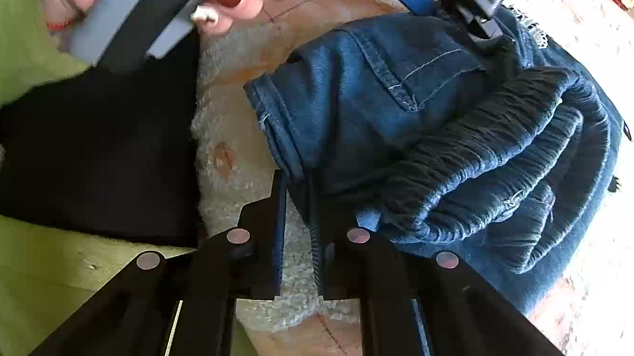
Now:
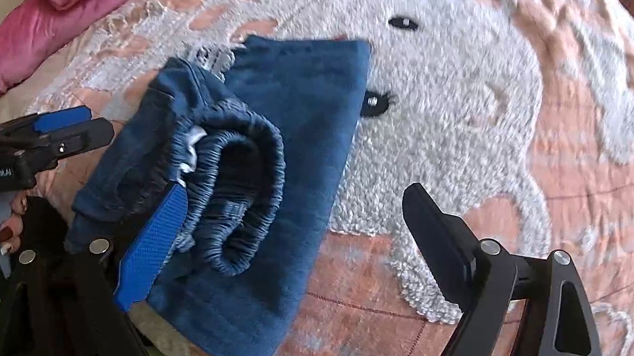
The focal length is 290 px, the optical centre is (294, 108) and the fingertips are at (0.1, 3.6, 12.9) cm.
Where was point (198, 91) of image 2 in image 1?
[524, 47]
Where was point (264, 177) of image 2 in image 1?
[568, 181]
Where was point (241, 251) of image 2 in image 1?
[536, 250]
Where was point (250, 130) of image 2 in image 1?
[592, 126]
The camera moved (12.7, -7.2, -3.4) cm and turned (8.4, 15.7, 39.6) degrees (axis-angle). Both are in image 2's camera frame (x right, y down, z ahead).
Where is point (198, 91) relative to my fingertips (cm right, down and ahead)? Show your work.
Match in image 1: (524, 47)
Lens distortion: too large to triangulate
Depth by eye ≈ 19.3 cm
Right of the camera ≈ -6.7 cm
Down from the camera ≈ -1.2 cm
From the fingertips = (right, down, depth) − fingertips = (-6.7, -1.2, 19.3) − (0.1, 3.6, 12.9) = (-6.8, -4.8, 6.4) cm
Between the fingers? no
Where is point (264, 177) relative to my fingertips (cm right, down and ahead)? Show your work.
Match in image 1: (568, 181)
Lens distortion: too large to triangulate
Depth by eye ≈ 15.1 cm
Right of the camera = (x − centre x) × depth / focal length = (264 − 294) × 15.1 / 290 = -1.6 cm
Down from the camera = (y − centre y) × depth / focal length = (177 − 108) × 15.1 / 290 = 3.6 cm
From the fingertips = (right, down, depth) − fingertips = (-1.6, 3.6, 15.1) − (0.1, 3.6, 12.9) = (-1.7, 0.0, 2.2) cm
Between the fingers? no
